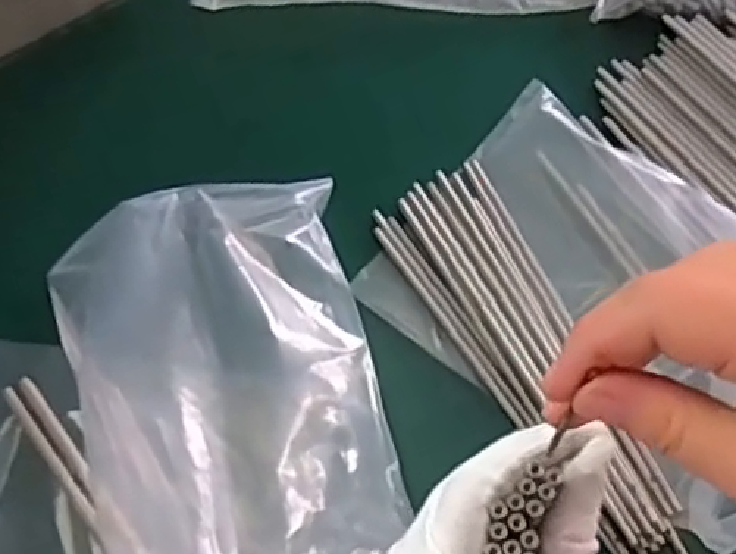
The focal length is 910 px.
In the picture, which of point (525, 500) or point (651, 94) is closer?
point (525, 500)

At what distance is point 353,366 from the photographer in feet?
1.69

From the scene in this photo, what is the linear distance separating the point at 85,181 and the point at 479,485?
0.57 metres

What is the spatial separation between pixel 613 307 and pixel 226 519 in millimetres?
284

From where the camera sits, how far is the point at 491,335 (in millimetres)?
557

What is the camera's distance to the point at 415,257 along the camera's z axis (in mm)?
578

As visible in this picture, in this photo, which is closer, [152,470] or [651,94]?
[152,470]

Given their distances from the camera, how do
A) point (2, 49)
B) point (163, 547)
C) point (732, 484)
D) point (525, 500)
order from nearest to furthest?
point (732, 484) < point (525, 500) < point (163, 547) < point (2, 49)

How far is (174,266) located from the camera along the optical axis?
21.76 inches

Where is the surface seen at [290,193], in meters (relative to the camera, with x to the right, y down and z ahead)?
(-0.048, -0.053, 0.582)

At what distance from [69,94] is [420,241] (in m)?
0.32

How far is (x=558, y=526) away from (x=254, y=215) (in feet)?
1.09

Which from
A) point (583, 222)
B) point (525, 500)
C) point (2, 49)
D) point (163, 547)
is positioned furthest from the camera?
point (2, 49)

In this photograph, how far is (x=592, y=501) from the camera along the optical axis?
294 millimetres

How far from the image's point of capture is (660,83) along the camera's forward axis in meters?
0.59

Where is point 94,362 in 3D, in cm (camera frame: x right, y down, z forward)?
(-15.4, 4.8, 54.3)

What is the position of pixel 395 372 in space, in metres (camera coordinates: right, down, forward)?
(0.018, 0.059, 0.570)

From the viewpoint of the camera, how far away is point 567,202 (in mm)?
578

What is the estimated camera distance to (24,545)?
54.2 centimetres

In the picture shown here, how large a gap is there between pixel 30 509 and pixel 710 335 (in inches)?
17.50

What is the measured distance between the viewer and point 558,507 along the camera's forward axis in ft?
0.96

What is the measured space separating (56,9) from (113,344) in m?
0.25
